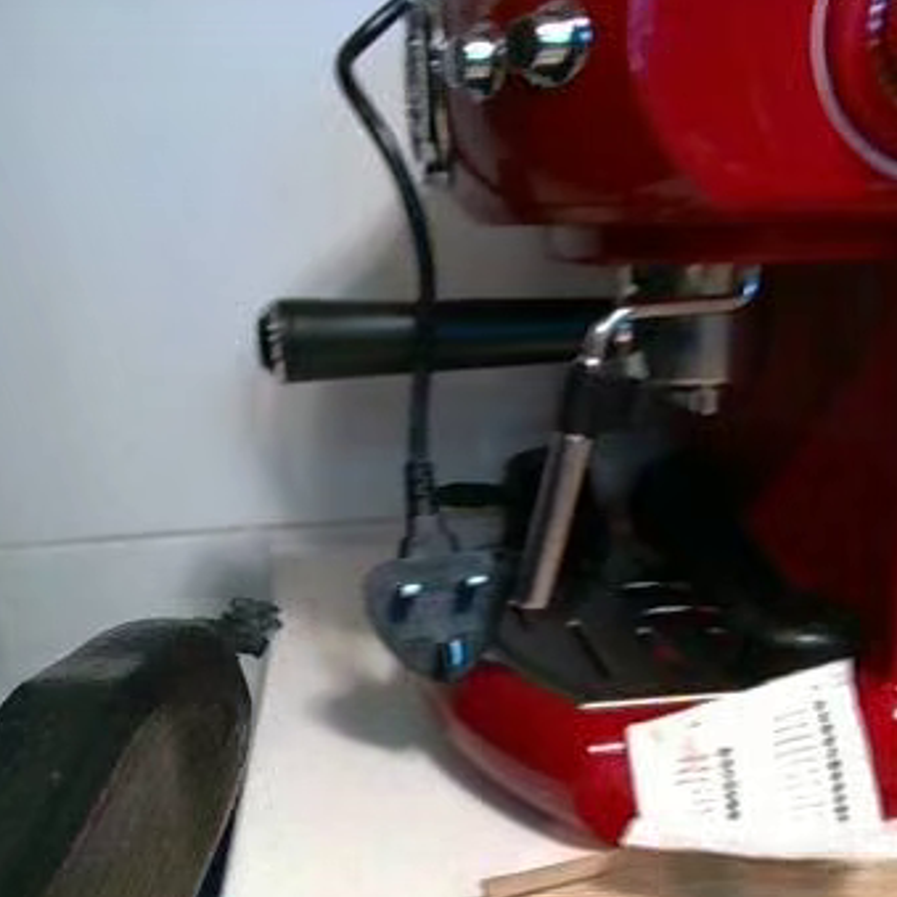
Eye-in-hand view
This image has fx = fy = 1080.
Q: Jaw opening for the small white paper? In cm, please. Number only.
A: 5
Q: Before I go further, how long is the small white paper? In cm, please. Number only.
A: 7
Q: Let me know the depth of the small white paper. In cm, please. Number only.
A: 31
